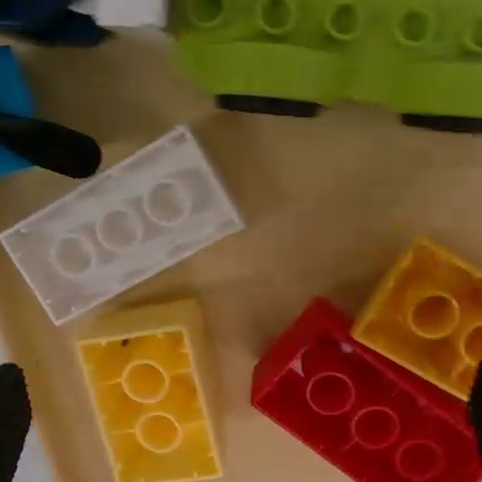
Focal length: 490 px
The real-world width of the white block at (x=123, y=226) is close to 33 millimeters.
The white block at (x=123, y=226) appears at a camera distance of 146 millimeters.
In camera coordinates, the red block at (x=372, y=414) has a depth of 138 millimeters.
